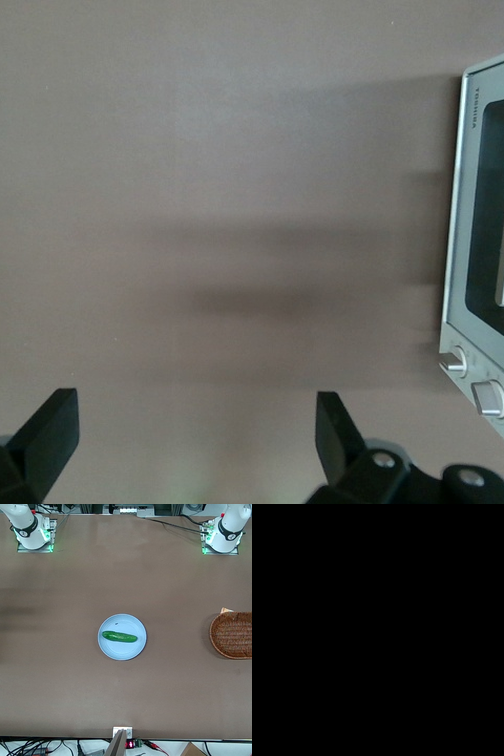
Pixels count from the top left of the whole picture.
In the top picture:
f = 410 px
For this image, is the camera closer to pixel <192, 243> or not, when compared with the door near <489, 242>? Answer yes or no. no
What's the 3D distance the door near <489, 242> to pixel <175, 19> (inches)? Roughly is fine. about 17 inches
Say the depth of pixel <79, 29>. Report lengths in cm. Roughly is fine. about 47 centimeters
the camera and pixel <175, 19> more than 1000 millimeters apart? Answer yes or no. no
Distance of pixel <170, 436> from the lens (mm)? about 596 millimeters
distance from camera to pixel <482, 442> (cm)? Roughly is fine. about 61 centimeters
